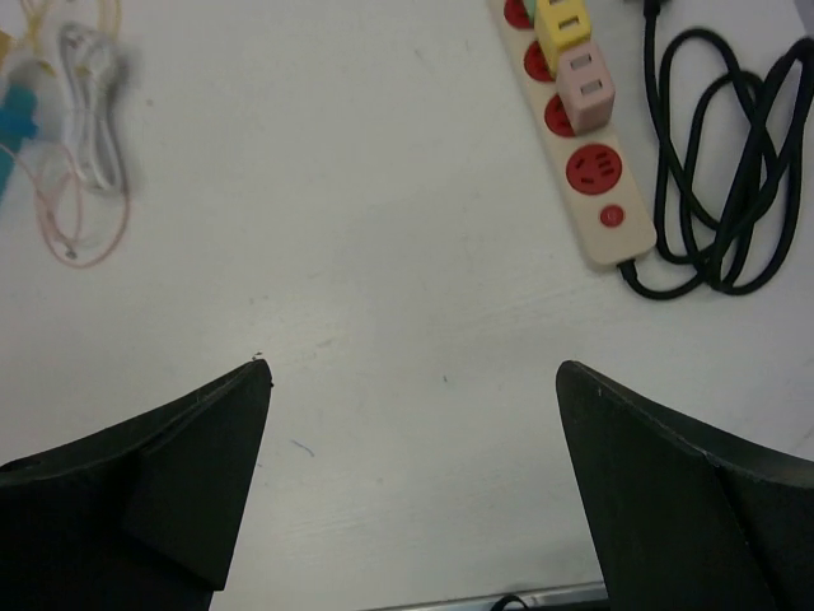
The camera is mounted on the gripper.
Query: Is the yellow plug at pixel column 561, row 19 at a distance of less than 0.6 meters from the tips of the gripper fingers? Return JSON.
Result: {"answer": true}
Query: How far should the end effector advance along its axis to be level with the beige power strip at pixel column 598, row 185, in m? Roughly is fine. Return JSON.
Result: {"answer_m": 0.21}
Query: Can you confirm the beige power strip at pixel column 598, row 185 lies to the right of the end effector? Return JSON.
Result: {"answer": true}
